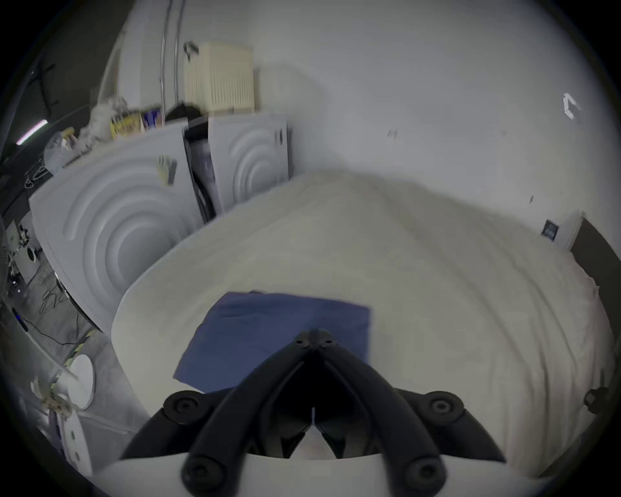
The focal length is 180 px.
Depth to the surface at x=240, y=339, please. Roughly 0.240 metres from the viewpoint.
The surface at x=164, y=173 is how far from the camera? About 0.429 metres.
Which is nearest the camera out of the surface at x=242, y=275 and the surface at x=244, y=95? The surface at x=242, y=275 sits closer.
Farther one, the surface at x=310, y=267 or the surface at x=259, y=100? The surface at x=259, y=100 is farther.
